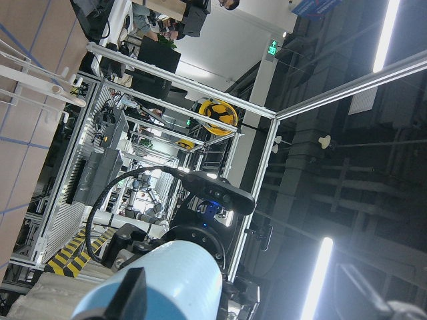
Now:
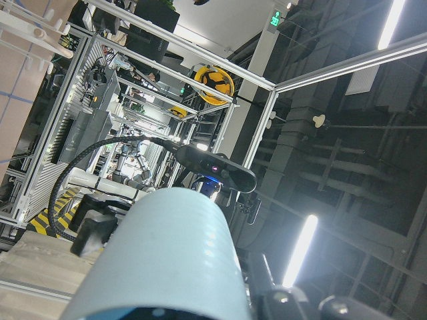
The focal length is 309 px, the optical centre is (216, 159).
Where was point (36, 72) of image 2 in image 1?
[53, 122]
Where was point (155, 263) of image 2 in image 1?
[174, 281]
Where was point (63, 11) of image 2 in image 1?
[74, 63]
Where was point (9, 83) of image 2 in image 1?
[27, 133]
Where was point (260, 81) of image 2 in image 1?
[261, 110]
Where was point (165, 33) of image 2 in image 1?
[168, 73]
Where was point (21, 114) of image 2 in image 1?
[38, 159]
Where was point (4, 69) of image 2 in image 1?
[23, 120]
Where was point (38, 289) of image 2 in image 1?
out of view
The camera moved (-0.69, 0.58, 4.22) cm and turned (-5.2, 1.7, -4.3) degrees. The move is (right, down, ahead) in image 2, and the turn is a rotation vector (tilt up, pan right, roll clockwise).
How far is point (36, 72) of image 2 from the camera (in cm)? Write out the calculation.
Same point in image 1: (53, 122)
Lens distortion: small
Corrected for the turn = (53, 122) rotated by (5.2, -1.7, 4.3) degrees = (43, 79)
Disparity in x = 43 - 36 = 7 px, too small to triangulate
Depth by eye: about 107.8 cm
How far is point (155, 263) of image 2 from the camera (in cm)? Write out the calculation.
Same point in image 1: (174, 281)
Lens distortion: small
Corrected for the turn = (174, 281) rotated by (5.2, -1.7, 4.3) degrees = (158, 246)
Disparity in y = 246 - 263 = -17 px
Pixels from centre = 246 - 159 = 87 px
Depth = (focal length * move down - pixels from centre * move ahead) / disparity = (309 * 0.58 - 87 * 4.22) / (-17) = (179.22 - 367.14) / (-17) = -187.92 / (-17) = 11.1 cm
